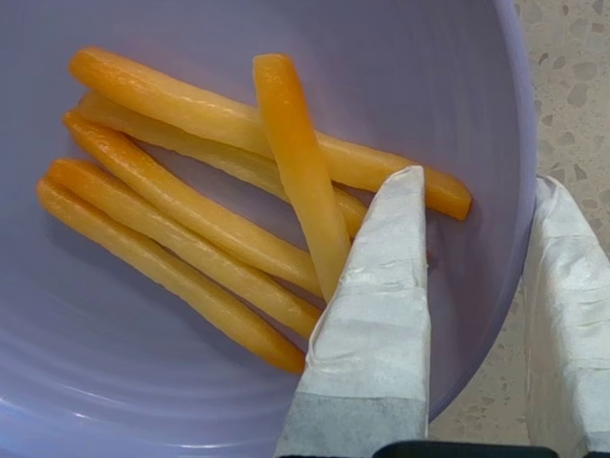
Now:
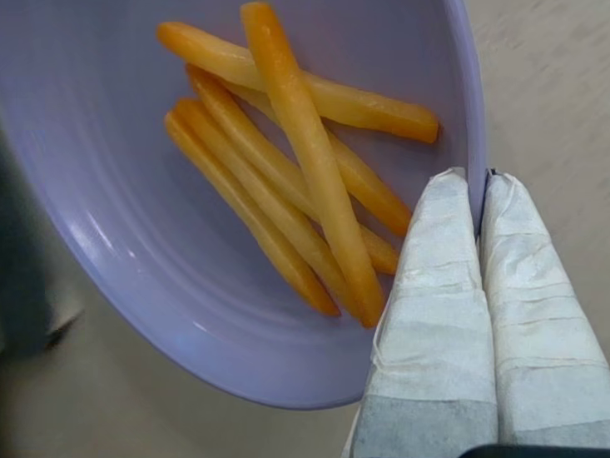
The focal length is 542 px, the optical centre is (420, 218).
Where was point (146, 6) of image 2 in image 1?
out of view
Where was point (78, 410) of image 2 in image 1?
out of view
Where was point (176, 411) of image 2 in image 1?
out of view
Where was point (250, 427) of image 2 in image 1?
out of view
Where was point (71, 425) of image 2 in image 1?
out of view
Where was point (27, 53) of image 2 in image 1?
out of view
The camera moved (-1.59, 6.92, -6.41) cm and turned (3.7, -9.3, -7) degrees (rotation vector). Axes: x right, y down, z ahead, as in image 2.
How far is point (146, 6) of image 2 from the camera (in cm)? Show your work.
Match in image 1: out of view, so can't triangulate
Depth by eye: about 19.6 cm
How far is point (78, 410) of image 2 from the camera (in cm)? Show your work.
Match in image 1: out of view, so can't triangulate
Depth by eye: about 32.8 cm
